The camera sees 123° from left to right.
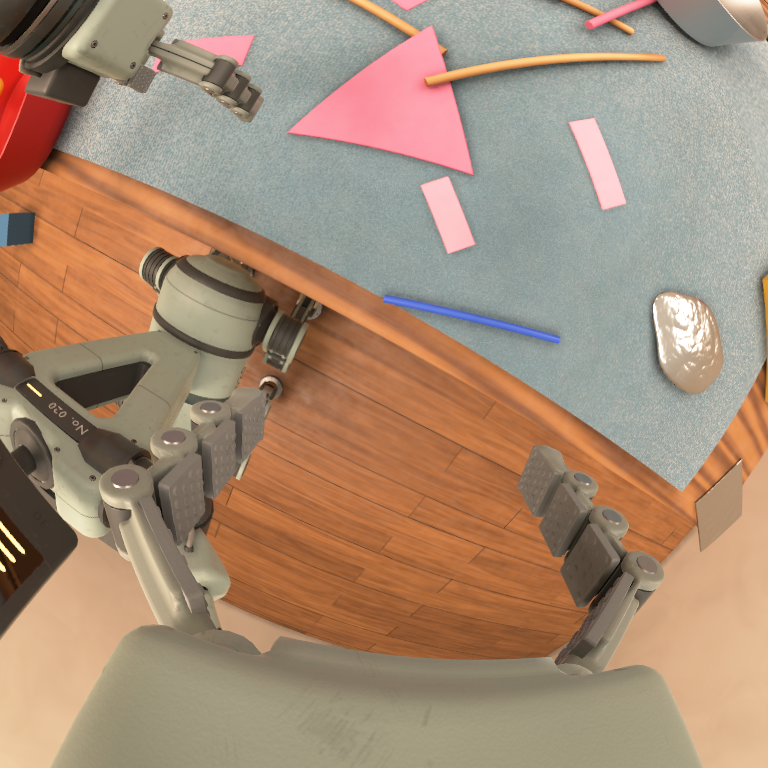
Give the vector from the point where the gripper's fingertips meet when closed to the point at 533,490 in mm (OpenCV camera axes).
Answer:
(55, 19, -12)

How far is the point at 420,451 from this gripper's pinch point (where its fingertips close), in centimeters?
128.0

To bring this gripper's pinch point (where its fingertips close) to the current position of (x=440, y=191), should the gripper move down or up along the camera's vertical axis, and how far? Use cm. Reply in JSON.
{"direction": "up", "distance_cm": 27.6}

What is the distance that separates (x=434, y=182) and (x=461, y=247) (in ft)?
0.311

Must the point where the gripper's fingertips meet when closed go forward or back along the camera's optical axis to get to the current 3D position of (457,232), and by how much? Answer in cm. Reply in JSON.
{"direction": "forward", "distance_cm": 29.0}

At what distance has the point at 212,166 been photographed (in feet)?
1.339

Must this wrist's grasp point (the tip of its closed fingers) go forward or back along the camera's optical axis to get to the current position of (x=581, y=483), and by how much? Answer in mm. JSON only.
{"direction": "back", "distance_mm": 31}

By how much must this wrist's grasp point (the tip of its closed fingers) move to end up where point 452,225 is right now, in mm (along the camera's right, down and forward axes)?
(84, -233, 287)

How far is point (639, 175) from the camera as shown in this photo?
38.8 centimetres

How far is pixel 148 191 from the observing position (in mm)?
429

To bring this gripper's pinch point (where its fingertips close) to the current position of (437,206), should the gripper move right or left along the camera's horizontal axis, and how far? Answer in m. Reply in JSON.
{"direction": "right", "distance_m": 0.064}

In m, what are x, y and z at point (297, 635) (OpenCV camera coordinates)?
(-0.564, 1.639, 1.896)

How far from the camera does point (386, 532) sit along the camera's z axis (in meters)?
1.555

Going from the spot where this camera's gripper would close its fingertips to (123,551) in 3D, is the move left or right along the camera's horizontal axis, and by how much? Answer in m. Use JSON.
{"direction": "left", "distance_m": 0.076}

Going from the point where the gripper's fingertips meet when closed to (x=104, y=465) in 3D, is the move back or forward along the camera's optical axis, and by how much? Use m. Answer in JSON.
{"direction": "forward", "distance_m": 0.168}

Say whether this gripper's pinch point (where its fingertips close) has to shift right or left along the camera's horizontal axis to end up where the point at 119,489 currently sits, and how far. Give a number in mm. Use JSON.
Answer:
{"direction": "left", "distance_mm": 69}

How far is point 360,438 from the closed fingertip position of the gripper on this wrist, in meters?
1.253

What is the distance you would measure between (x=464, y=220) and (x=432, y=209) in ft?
0.146

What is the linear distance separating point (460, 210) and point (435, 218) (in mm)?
36

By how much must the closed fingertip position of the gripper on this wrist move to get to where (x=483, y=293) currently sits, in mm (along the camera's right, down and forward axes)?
(130, -149, 320)
